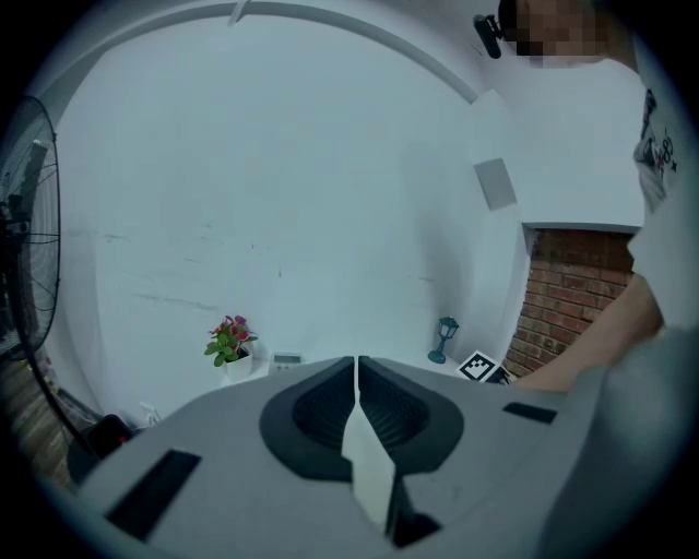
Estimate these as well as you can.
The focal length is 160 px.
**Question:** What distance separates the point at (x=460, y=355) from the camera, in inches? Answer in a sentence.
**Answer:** In camera coordinates, the point at (x=460, y=355) has a depth of 27.5 inches.

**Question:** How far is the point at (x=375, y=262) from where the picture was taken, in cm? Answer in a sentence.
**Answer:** From the viewpoint of this photo, the point at (x=375, y=262) is 48.5 centimetres away.

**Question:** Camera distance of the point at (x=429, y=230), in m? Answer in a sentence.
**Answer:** From the viewpoint of this photo, the point at (x=429, y=230) is 0.539 metres away.

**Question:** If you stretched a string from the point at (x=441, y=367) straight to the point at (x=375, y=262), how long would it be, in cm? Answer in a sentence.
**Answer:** The actual distance between the point at (x=441, y=367) and the point at (x=375, y=262) is close to 48.6 centimetres.

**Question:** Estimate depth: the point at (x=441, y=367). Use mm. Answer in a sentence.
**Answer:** The estimated depth of the point at (x=441, y=367) from the camera is 546 millimetres.

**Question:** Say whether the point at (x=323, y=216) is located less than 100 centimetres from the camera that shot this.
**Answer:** yes

